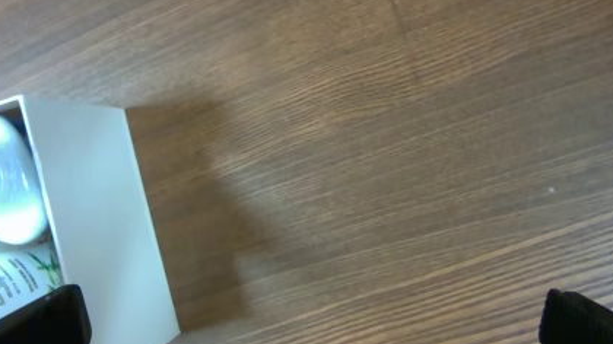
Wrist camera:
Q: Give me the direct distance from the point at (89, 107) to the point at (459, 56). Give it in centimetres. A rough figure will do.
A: I get 27 centimetres.
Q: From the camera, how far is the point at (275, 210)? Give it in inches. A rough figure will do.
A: Around 14 inches.
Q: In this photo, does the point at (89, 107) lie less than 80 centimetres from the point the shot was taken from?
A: yes
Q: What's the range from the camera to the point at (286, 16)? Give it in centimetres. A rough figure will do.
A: Its depth is about 35 centimetres.
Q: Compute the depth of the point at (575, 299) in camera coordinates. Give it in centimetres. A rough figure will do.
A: Close to 9 centimetres.
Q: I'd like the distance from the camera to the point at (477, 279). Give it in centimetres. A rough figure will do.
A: The point at (477, 279) sits about 33 centimetres away.
